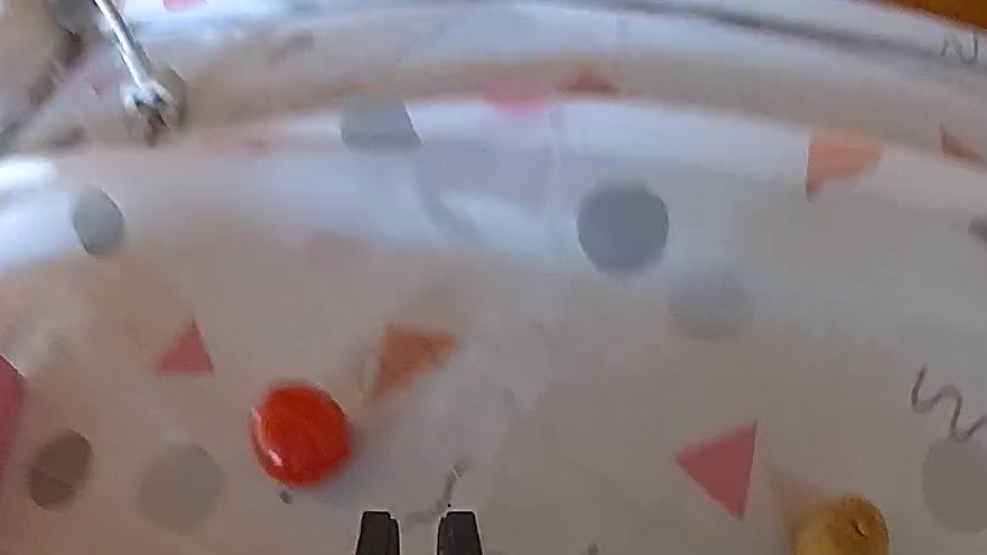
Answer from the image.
Q: Imagine wiping the image blank with a sideways stroke beginning at the left border. Does the small red tomato at x=296, y=423 vanish ahead of the centre point?
A: yes
Q: To make the centring error on the small yellow fruit at x=844, y=538 worse, should the camera be rotated right or left?
A: left
Q: Would the test x > width / 2 evaluate to true for the small red tomato at x=296, y=423?
A: no
Q: Treating the picture as a map oriented with north at the top, which is further south: the small red tomato at x=296, y=423 or the small yellow fruit at x=844, y=538?
A: the small yellow fruit
Q: Which half of the photo should I crop off to keep the small yellow fruit at x=844, y=538, right or left?
A: left
